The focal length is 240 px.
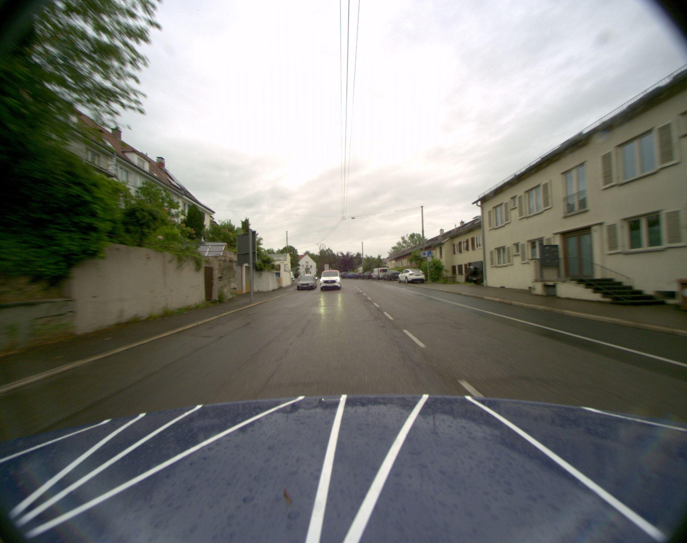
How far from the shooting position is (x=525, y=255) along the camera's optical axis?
13921mm

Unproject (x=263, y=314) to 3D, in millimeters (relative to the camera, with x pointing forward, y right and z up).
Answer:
(10736, -3610, -1809)

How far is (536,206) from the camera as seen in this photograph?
13.2 metres

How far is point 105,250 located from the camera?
6.82 m

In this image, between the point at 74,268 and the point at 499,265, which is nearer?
the point at 74,268

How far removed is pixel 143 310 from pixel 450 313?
11.4m

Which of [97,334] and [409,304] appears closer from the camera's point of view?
[97,334]

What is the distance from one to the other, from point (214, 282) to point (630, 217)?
18670 mm

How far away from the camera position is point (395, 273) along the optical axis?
3382cm

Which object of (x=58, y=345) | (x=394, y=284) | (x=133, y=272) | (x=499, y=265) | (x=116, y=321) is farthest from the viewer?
(x=394, y=284)

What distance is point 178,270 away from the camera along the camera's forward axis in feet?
34.8

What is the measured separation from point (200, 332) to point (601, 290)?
46.4ft

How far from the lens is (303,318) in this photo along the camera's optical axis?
9.29m

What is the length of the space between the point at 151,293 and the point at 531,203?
19094 mm

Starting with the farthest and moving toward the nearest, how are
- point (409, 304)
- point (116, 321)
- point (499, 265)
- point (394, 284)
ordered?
point (394, 284), point (499, 265), point (409, 304), point (116, 321)

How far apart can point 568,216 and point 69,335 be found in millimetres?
18866

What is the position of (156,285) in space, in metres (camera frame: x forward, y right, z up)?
(9.37, -7.31, -0.42)

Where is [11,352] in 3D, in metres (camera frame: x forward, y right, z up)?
(5.18, -7.16, -1.68)

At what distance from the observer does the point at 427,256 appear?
2528 centimetres

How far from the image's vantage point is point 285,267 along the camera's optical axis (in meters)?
30.8

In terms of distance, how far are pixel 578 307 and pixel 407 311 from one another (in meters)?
6.18

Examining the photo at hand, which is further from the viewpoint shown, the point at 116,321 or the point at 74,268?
the point at 116,321

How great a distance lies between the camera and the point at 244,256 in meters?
15.7
